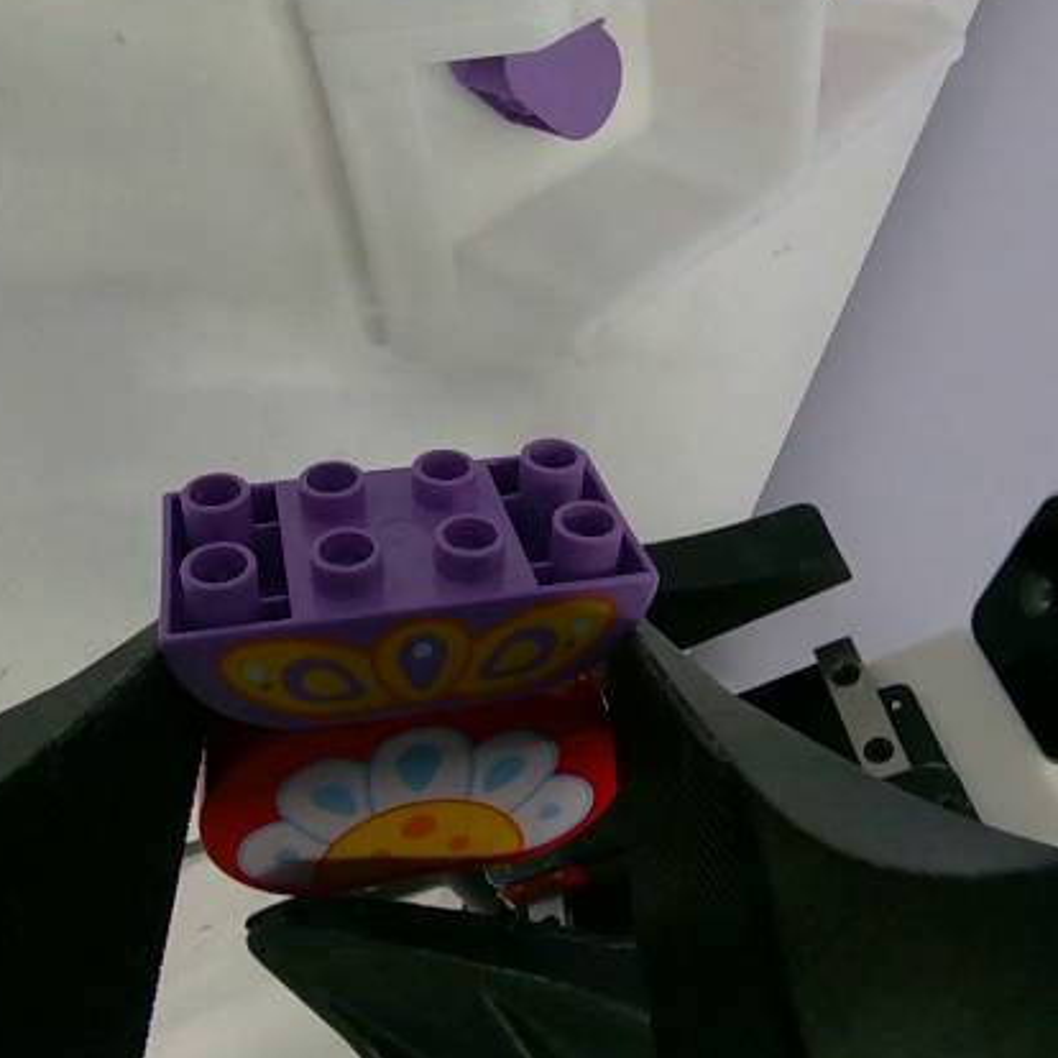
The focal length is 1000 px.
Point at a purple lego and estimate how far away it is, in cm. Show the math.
Pixel: (336, 596)
Opposite edges: (161, 611), (646, 559)
Apparent size = sqrt((646 - 161)^2 + (611 - 559)^2) = 488 px
Physical size ≈ 6.1 cm
Distance from the camera = focal length * physical size / apparent size = 1000 * 6.1 / 488 = 12.5 cm
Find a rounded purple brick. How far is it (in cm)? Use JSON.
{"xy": [223, 571], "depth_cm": 12.5}
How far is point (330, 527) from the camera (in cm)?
13.2
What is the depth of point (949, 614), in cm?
68.4
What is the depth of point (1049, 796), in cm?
19.0
